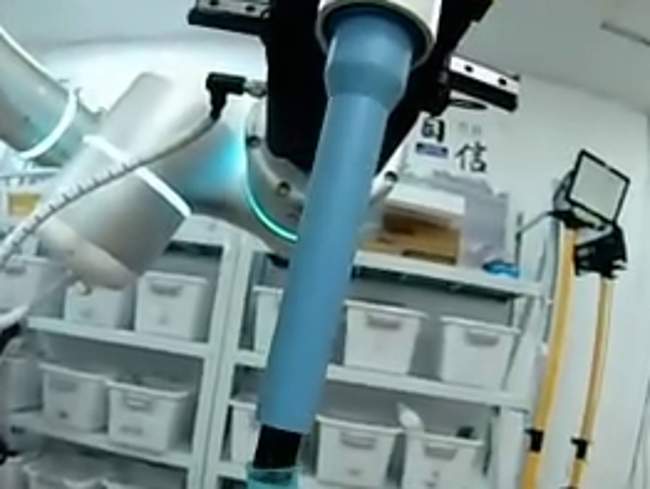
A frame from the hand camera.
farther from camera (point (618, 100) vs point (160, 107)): point (618, 100)
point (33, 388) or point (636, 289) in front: point (33, 388)
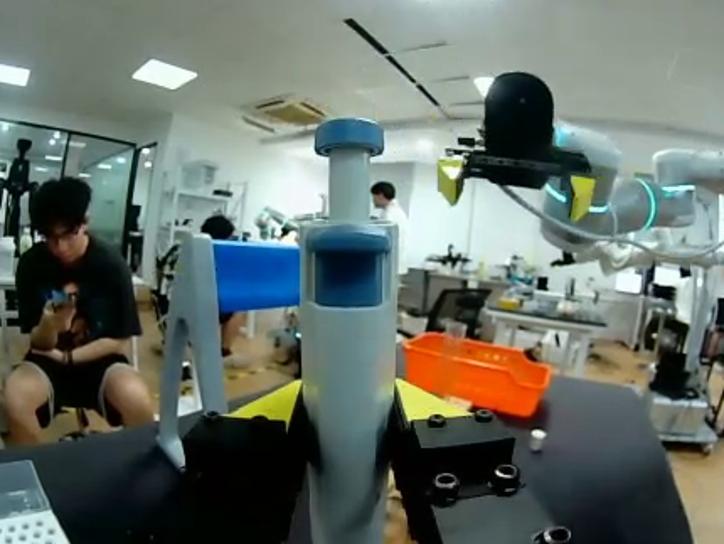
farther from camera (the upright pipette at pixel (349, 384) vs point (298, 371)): point (298, 371)
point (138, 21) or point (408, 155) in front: point (138, 21)
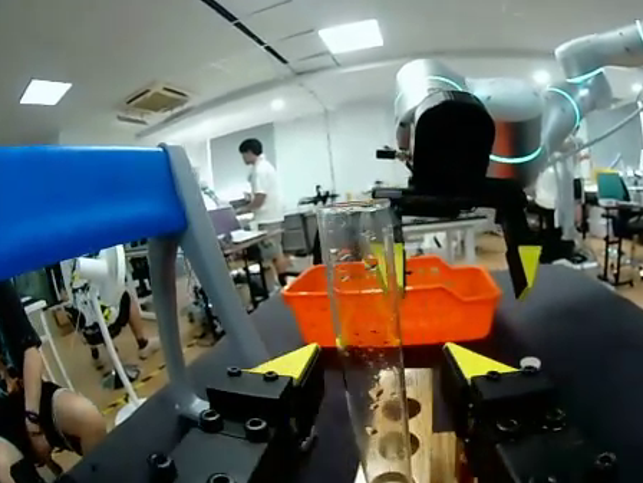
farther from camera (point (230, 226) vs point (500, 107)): point (230, 226)
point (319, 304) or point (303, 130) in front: point (319, 304)
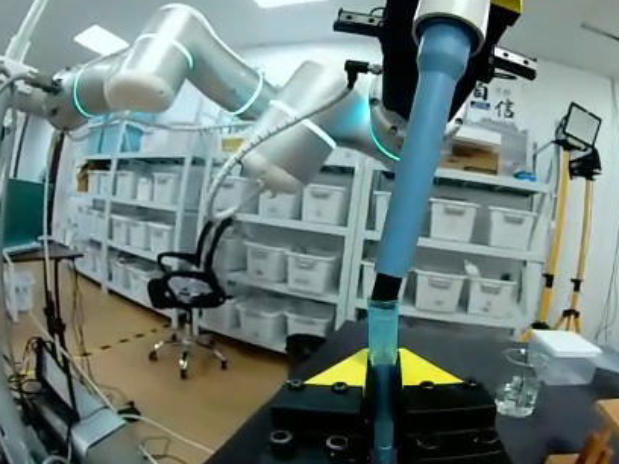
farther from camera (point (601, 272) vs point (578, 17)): point (601, 272)
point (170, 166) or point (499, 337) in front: point (499, 337)
